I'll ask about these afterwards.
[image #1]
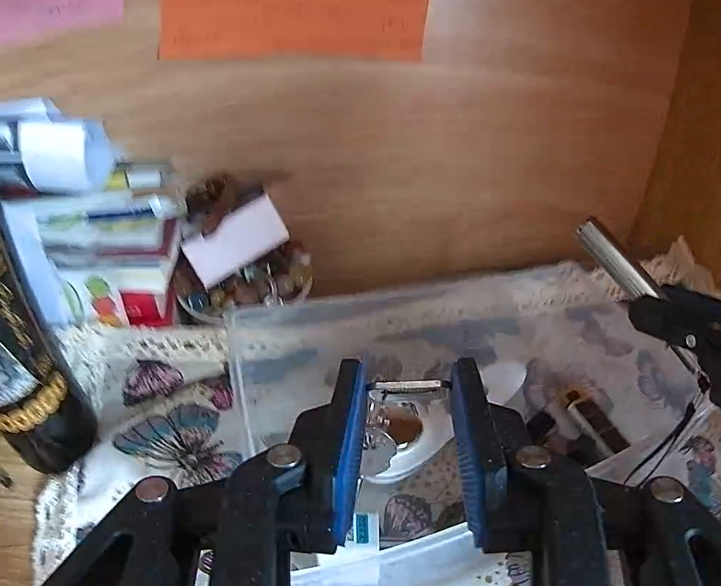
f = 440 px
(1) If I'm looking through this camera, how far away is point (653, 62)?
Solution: 35cm
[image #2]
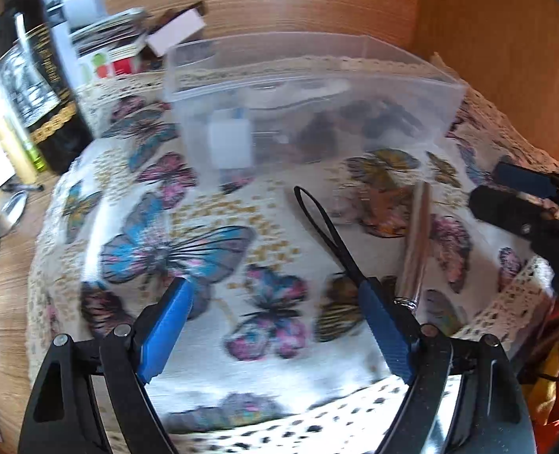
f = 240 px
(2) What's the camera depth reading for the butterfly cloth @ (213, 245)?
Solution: 13cm
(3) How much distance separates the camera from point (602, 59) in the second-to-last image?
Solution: 34cm
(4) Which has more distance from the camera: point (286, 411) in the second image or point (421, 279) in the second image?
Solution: point (421, 279) in the second image
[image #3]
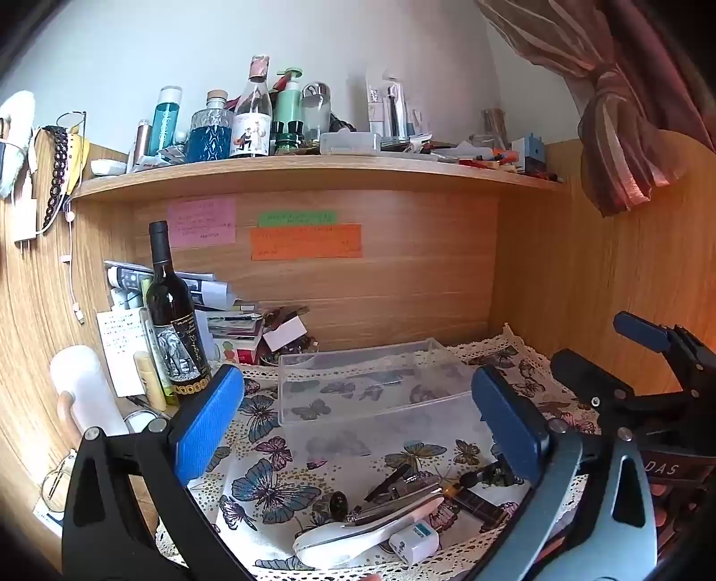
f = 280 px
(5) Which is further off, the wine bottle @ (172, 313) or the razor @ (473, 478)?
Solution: the wine bottle
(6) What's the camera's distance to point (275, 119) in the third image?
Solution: 37cm
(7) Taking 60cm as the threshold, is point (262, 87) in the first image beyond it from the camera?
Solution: no
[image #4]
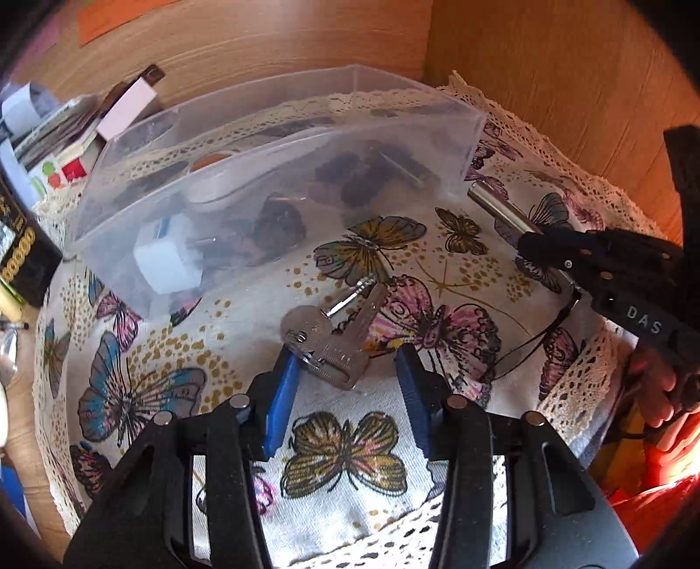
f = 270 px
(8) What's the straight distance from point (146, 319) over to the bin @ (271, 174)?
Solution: 11cm
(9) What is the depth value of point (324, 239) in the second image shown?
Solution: 14cm
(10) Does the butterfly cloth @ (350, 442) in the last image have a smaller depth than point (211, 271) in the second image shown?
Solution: yes
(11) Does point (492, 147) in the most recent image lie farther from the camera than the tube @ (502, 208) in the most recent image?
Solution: yes
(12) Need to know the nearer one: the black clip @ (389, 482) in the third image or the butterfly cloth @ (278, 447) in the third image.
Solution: the black clip
